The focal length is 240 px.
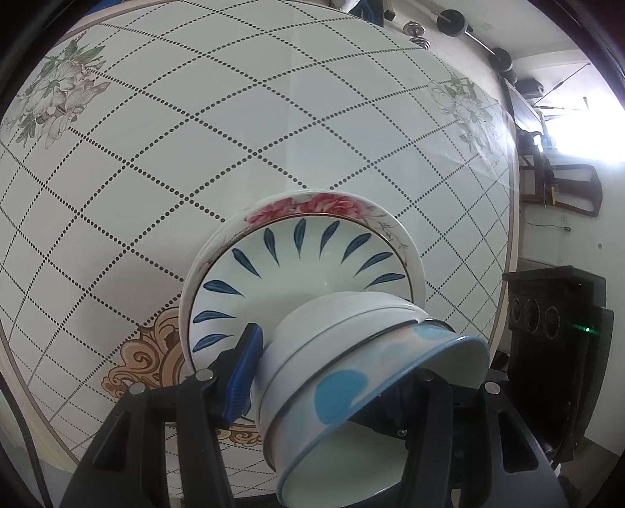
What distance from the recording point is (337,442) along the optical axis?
0.381 feet

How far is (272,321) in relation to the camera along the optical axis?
0.178 meters

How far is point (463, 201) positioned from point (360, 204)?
0.190m

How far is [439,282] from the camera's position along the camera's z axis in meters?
0.267

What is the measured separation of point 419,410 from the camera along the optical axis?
6.6cm

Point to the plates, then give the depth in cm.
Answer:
(297, 250), 16.9 cm

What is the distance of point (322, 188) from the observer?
19.2 cm

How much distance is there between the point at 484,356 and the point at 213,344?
0.561 feet

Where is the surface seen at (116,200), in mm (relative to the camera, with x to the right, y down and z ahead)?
(-154, -51, 134)

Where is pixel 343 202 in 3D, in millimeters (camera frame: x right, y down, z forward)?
(19, -43, 157)

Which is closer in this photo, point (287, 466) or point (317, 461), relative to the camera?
point (287, 466)

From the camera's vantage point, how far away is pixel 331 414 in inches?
2.48

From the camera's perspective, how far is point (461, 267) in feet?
0.913

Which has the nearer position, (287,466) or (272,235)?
(287,466)

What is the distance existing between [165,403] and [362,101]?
10.23 inches

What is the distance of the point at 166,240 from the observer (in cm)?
15.7

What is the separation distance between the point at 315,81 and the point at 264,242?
154 millimetres

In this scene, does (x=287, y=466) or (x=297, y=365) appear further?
(x=297, y=365)
